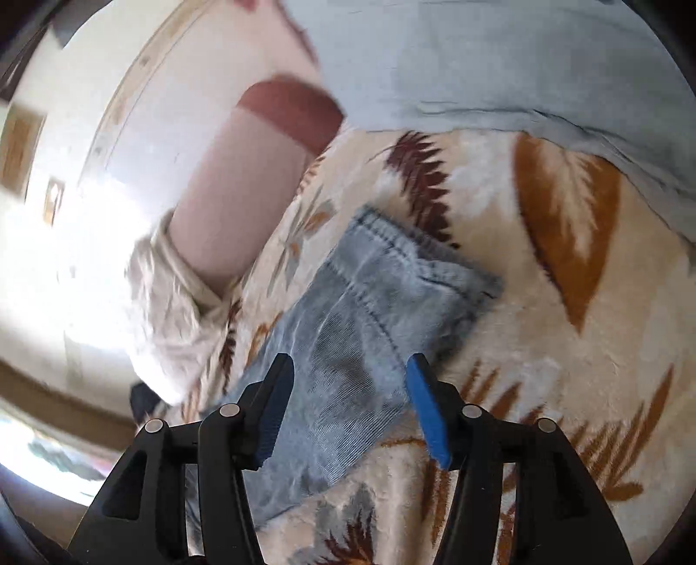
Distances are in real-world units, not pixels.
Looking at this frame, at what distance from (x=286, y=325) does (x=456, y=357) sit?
19.3cm

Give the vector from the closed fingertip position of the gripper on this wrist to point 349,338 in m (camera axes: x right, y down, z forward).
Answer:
(0.002, 0.003, 0.084)

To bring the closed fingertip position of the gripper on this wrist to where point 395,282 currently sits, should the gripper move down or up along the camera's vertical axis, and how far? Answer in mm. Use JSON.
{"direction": "up", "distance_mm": 42}

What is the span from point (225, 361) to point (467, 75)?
504 millimetres

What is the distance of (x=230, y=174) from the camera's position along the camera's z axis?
437 mm

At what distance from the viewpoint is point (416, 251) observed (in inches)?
7.67

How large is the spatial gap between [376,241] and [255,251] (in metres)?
0.343

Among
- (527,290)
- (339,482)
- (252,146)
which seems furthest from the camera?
(252,146)

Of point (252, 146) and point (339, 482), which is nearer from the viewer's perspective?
point (339, 482)

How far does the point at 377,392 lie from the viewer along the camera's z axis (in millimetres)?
168

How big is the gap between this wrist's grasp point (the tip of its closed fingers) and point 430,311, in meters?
0.067

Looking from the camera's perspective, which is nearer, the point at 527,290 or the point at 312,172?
the point at 527,290

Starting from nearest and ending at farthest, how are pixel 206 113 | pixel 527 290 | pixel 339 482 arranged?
pixel 527 290, pixel 339 482, pixel 206 113

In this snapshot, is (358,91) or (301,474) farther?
(358,91)

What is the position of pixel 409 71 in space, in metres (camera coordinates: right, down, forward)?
(0.061, -0.207, 0.185)

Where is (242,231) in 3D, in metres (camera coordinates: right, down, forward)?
(-0.198, -0.113, 0.479)

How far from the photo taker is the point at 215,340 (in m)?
0.493

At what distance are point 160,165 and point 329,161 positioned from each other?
1.801 feet

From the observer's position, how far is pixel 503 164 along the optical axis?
0.523 feet

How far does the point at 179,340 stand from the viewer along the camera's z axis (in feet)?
1.519

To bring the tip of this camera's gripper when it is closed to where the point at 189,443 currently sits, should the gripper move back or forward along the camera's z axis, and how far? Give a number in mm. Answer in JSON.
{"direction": "back", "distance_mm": 69}

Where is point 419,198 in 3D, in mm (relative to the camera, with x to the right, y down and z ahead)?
(64, -79, 216)

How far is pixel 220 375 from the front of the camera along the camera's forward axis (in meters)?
0.414

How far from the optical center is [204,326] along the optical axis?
0.455 meters

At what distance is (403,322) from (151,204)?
0.805 metres

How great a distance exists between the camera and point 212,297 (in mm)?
501
